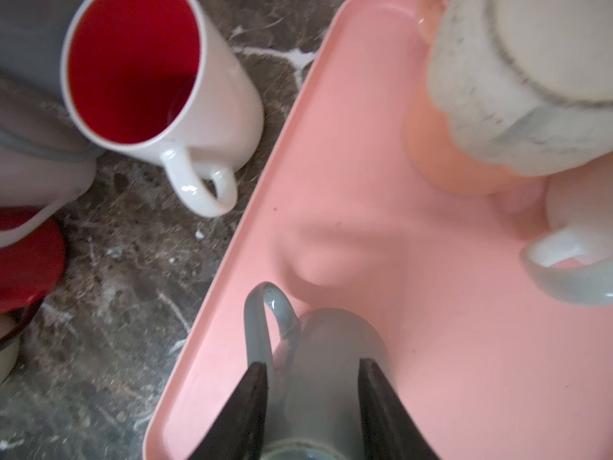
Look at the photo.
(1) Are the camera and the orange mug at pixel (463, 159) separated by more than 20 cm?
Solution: no
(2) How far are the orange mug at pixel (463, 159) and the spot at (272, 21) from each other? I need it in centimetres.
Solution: approx. 17.9 cm
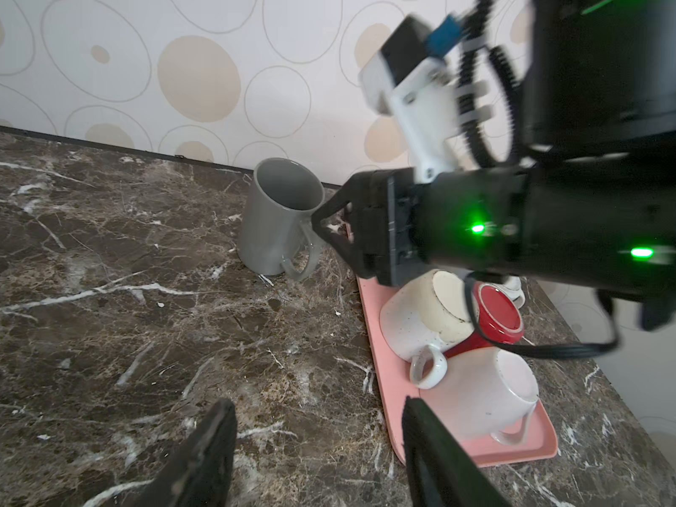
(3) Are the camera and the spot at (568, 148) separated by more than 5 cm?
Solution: yes
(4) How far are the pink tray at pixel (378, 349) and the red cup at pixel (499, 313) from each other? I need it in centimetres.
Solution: approx. 16.2 cm
